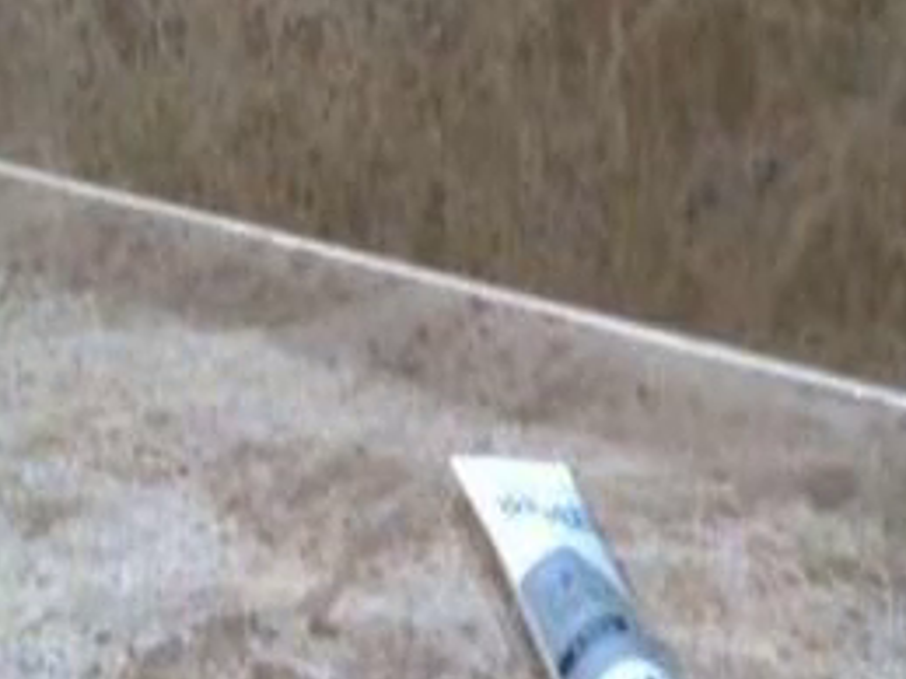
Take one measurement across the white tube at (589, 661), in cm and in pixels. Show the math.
Real span ≈ 2.2 cm
Opposite edges: (553, 677), (652, 634)
Span in pixels = √((652 - 553)² + (677 - 634)²) = 108 px
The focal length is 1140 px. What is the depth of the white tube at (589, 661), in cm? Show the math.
Distance = focal length · real span / span in pixels = 1140 · 2.2 / 108 = 23.2 cm
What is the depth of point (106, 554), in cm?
29.0
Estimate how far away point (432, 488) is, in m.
0.306
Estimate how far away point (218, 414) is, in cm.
33.2
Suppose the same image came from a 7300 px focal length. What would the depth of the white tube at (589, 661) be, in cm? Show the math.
Distance = focal length · real span / span in pixels = 7300 · 2.2 / 108 = 148.7 cm
